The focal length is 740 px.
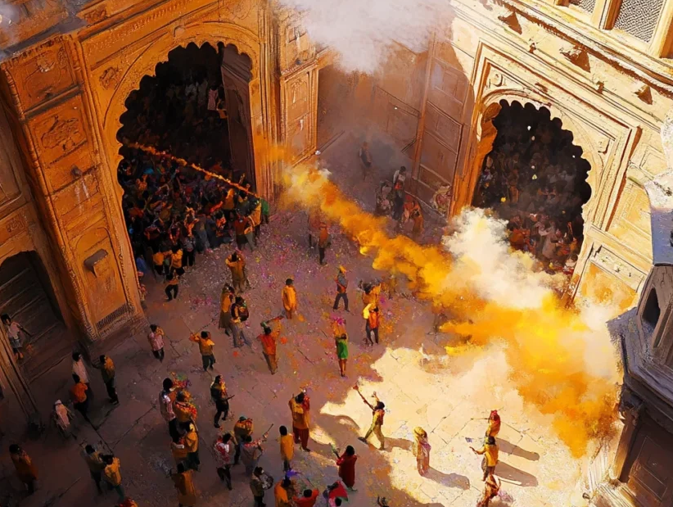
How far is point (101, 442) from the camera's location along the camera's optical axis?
37.5ft

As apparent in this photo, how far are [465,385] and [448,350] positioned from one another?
0.76 m

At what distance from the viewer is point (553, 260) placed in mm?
14034

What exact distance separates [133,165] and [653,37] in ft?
31.7

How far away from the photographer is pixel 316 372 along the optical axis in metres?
12.5

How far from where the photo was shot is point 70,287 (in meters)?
11.5

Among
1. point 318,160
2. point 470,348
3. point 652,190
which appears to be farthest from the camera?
point 318,160

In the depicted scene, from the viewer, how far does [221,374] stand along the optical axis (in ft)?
40.6

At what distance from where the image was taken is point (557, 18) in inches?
428

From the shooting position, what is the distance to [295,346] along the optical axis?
12860 mm

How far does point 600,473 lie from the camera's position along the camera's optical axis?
10.5m

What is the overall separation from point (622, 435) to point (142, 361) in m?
7.55

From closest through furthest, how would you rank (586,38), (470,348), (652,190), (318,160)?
(652,190), (586,38), (470,348), (318,160)

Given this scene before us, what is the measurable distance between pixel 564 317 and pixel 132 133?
9.39 meters

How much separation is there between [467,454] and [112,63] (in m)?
7.82

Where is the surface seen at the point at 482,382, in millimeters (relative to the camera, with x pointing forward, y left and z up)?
(12340, -2427, -2144)

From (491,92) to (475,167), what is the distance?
65.1 inches

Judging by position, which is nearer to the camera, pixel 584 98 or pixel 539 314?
pixel 584 98

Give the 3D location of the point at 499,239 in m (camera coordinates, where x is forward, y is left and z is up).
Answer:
(14.43, -3.19, 0.27)

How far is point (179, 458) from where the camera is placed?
34.9ft

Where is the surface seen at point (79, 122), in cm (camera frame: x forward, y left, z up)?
(1007, 348, 177)
